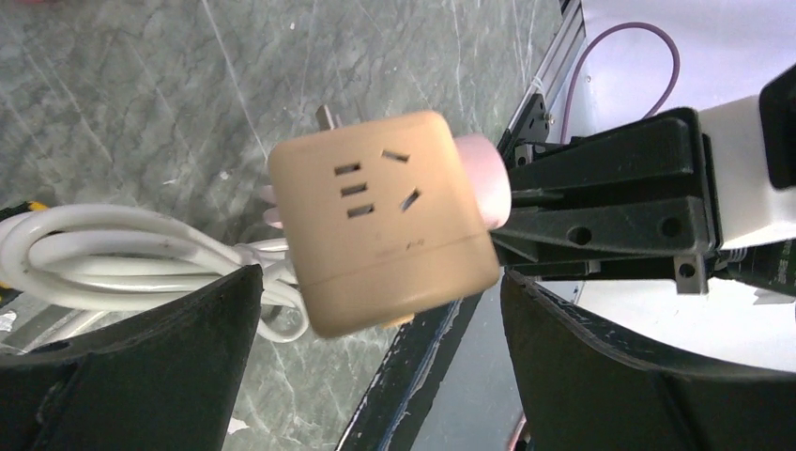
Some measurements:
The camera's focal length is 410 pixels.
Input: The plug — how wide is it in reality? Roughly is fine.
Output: 0.06m
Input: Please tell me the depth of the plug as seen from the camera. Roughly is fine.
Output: 0.11m
